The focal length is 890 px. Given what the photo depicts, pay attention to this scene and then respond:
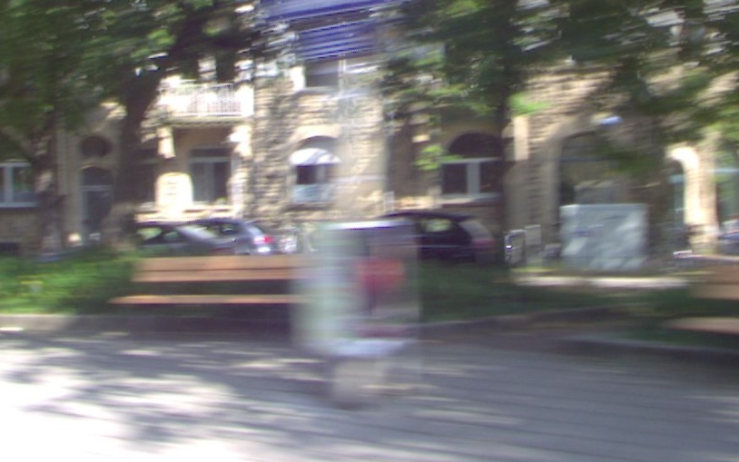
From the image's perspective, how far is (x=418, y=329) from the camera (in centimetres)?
900

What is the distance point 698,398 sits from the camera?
6393 millimetres

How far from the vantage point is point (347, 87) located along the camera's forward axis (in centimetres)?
610

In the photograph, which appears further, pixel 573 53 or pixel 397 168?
pixel 397 168

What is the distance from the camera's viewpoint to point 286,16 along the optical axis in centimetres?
630

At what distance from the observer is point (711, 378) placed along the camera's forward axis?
7097 mm

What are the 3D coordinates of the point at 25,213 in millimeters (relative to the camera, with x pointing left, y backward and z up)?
(11226, -28395, 552)

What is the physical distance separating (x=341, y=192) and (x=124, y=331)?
15.7 feet

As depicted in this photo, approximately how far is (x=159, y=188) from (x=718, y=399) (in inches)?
974

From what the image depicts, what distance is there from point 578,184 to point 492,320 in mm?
22721

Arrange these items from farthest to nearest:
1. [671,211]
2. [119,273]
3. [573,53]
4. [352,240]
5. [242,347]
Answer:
1. [671,211]
2. [119,273]
3. [573,53]
4. [242,347]
5. [352,240]

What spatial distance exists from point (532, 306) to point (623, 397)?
166 inches

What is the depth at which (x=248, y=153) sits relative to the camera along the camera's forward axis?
28874 millimetres

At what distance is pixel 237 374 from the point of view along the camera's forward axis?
7.44 m

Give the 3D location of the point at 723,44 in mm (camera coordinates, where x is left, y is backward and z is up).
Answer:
(-4099, -10676, 2095)

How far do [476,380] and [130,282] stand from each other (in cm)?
509

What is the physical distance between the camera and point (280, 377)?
733cm

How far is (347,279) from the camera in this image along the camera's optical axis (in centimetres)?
589

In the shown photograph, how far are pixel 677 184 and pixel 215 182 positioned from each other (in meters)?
14.4

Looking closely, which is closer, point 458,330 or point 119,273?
point 458,330

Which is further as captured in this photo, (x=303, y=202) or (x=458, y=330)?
(x=303, y=202)

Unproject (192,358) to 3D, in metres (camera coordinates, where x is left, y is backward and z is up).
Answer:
(1.66, -8.22, -1.14)

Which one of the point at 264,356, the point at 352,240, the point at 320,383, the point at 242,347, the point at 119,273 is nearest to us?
the point at 352,240
